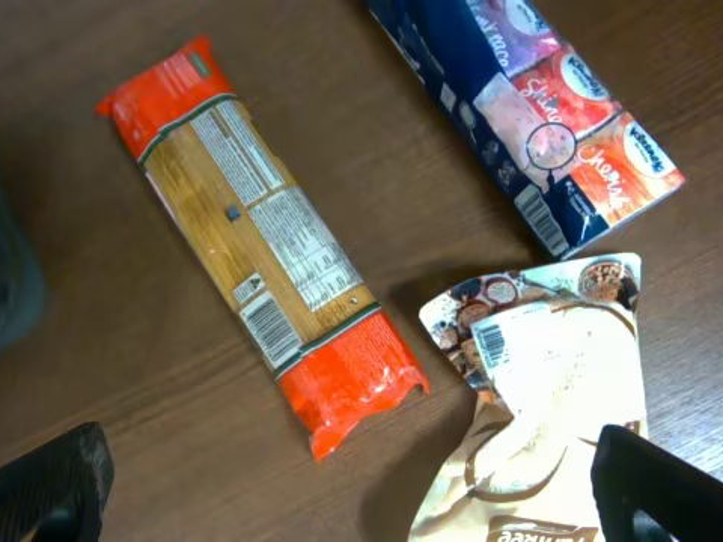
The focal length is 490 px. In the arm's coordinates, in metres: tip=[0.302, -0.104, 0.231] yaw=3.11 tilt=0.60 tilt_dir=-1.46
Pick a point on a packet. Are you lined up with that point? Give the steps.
Packet: pixel (338, 359)
Spot straight below the gripper: (384, 381)
Gap right in the picture ≈ -0.029 m
Gap up in the picture ≈ 0.013 m
Picture right, in the arm's axes = (cos(yaw), sin(yaw)) = (cos(3.11), sin(3.11)) = (-1.000, 0.032)
Picture up, in the arm's axes = (-sin(yaw), cos(yaw)) = (-0.032, -1.000)
Move = gap right × picture right + gap up × picture up = -0.029 × (-1.000, 0.032) + 0.013 × (-0.032, -1.000) = (0.029, -0.014) m
New position = tip + move = (0.302, -0.104) + (0.029, -0.014) = (0.331, -0.118) m
Length of the move = √(0.029² + (-0.014)²) = 0.032 m
Lined up (within 0.02 m)? 0.032 ≥ 0.02, so no
